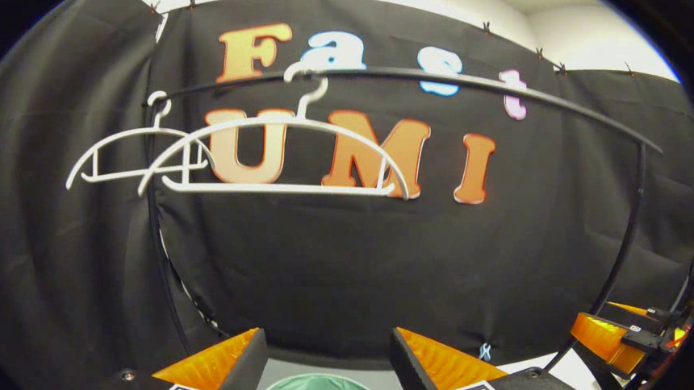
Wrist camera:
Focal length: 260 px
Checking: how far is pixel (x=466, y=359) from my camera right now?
0.092m

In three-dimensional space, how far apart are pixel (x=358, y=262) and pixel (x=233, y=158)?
0.631m

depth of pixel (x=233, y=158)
0.791m

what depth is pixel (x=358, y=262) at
0.961m

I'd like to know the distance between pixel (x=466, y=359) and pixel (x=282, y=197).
0.866m

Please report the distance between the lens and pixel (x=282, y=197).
0.903m

